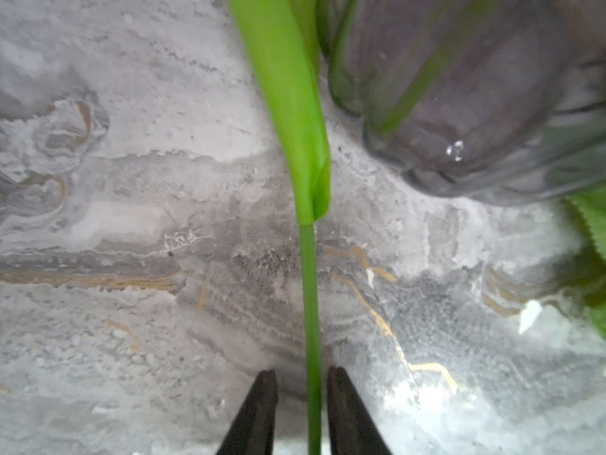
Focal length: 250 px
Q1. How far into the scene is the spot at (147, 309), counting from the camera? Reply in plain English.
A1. 0.095 meters from the camera.

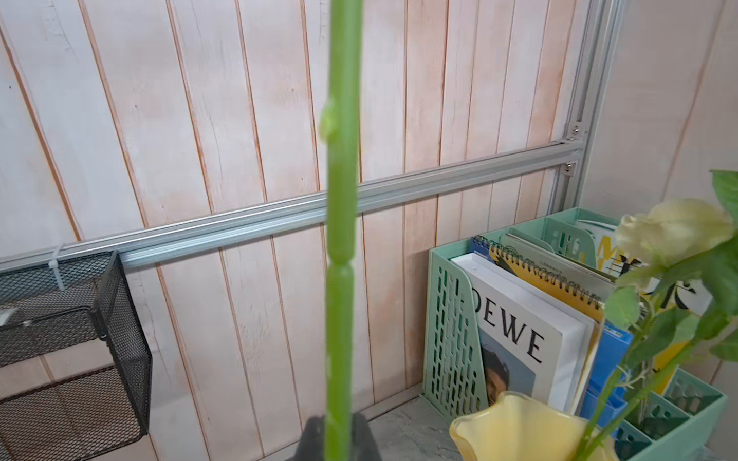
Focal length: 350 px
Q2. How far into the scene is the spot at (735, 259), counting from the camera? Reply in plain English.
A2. 0.280 meters from the camera.

